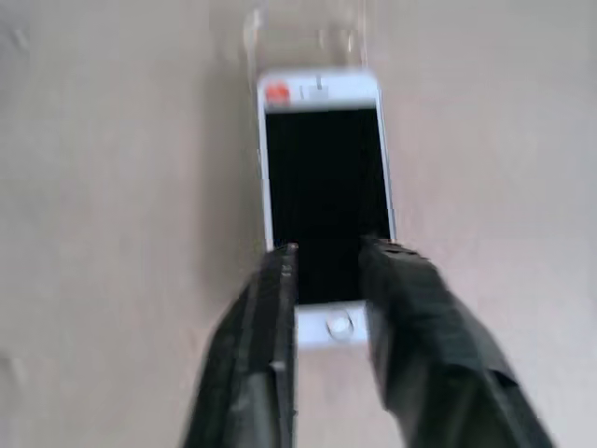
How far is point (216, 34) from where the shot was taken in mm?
172

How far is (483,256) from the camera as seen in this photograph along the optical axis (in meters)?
0.168

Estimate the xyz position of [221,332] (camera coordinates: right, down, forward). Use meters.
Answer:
(-0.013, 0.019, 0.065)

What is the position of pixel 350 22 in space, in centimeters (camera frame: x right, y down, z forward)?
(2.7, -9.7, 17.7)

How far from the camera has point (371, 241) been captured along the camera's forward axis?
0.309ft

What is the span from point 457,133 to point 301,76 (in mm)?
78

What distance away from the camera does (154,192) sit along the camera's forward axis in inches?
6.43

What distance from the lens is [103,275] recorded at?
0.158 metres

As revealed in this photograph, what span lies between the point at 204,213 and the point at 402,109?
0.339 ft

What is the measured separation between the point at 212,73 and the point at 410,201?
109mm

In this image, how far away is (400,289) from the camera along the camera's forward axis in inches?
2.73

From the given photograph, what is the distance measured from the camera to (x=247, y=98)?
171 mm

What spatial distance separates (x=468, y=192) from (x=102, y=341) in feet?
0.575

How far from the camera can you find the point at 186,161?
0.166 m

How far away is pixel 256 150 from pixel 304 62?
0.049 meters

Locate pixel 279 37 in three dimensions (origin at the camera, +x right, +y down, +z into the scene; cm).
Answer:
(-0.7, -8.8, 17.3)

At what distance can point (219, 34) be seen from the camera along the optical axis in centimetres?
17.2

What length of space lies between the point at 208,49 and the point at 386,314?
0.152 m
